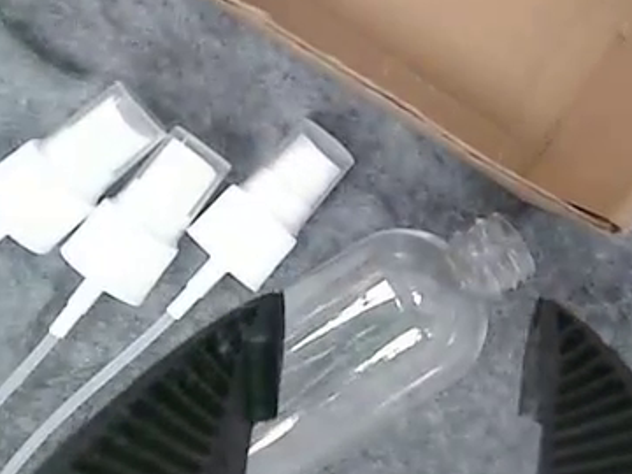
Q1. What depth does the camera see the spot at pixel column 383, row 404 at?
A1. 224 mm

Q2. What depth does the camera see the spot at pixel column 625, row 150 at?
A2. 176 mm

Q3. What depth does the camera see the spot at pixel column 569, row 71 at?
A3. 212 mm

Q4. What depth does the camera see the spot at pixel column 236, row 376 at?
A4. 114 mm

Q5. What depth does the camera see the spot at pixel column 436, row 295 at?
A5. 220 mm

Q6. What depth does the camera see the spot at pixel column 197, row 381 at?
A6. 111 mm

